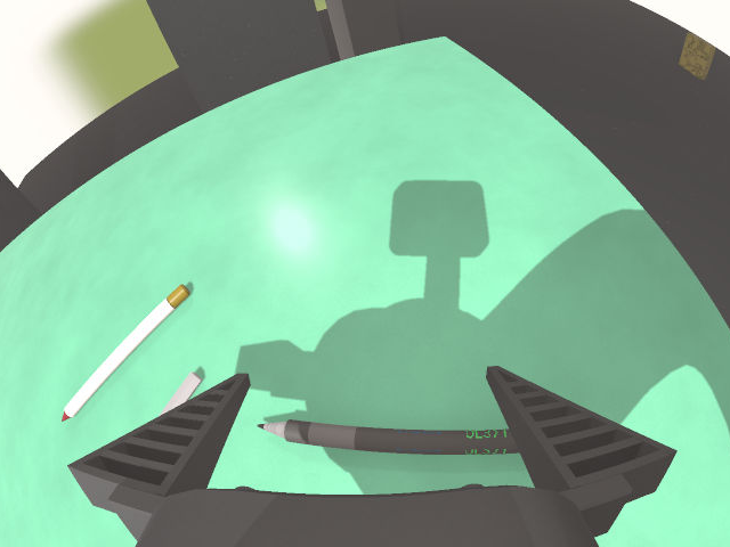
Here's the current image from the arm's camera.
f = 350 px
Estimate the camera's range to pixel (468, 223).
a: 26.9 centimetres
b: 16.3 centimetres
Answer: b
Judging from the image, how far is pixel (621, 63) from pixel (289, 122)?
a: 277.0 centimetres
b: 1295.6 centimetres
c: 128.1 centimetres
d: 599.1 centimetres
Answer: a
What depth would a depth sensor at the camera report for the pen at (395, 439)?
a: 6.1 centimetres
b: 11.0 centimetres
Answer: b
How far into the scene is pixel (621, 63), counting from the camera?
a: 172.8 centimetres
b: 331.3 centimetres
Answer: a
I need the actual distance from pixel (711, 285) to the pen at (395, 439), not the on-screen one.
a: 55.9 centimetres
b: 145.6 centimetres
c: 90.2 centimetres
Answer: b
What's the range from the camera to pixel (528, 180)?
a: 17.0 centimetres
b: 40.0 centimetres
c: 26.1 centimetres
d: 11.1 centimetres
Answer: a
